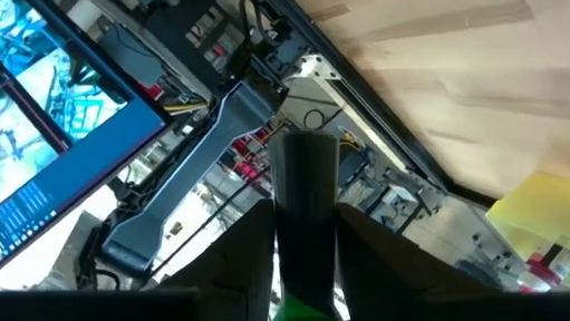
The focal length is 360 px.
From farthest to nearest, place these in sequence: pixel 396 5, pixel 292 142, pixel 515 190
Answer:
pixel 515 190, pixel 396 5, pixel 292 142

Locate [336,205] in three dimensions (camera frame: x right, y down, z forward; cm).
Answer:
(1.4, 1.2, 10.0)

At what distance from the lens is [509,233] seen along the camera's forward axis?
0.424m

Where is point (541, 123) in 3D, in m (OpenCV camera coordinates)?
(0.223, -0.033, 0.319)

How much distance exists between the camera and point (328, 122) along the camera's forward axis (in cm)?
446.3

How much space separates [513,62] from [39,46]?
926mm

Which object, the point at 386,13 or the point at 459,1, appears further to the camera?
the point at 386,13

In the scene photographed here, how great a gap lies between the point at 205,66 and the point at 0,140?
44.9 centimetres

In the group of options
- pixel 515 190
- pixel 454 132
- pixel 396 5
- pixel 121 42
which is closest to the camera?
pixel 396 5

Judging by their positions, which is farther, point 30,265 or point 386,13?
point 30,265

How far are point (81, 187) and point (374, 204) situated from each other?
431.3 centimetres

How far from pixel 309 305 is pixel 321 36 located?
43.1cm

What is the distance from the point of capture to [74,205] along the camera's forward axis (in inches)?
26.34

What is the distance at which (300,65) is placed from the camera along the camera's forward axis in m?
0.573

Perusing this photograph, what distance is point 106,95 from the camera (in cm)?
75.6

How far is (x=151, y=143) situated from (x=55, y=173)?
0.632ft

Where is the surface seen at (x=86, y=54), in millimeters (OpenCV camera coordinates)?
(-452, -242, 794)

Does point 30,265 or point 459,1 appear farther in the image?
point 30,265

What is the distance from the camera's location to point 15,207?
0.660 m

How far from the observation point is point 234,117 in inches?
18.28

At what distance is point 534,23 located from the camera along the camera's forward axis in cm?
23.6

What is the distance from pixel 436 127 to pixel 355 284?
436 mm

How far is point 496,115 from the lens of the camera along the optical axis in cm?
35.5
